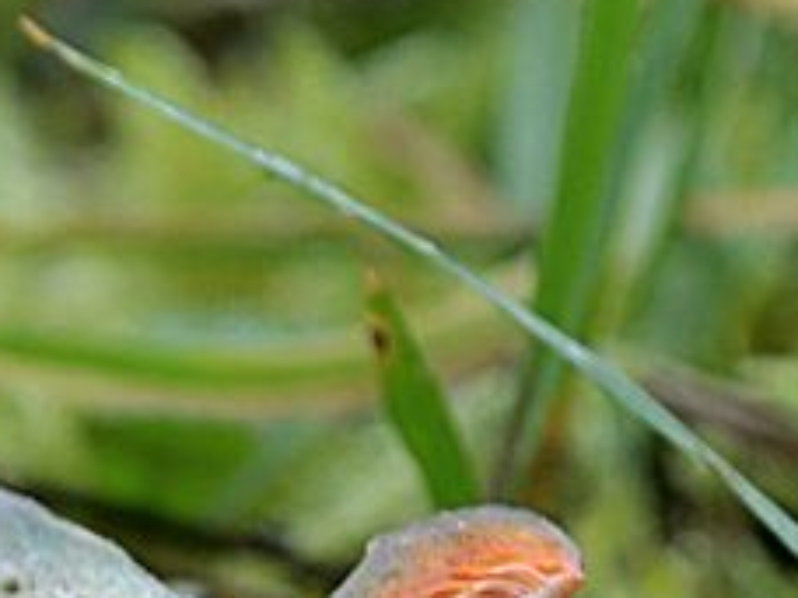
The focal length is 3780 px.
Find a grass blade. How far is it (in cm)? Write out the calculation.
Position in the image: (418, 403)
Edge pixels: (369, 274), (460, 505)
Apparent span = sqrt((460 - 369)^2 + (505 - 274)^2) = 248 px
True span ≈ 1.9 cm
Depth = focal length * true span / apparent span = 3780 * 1.9 / 248 = 29.0 cm
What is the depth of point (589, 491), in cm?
37.5
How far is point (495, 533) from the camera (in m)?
0.245
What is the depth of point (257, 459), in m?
0.363
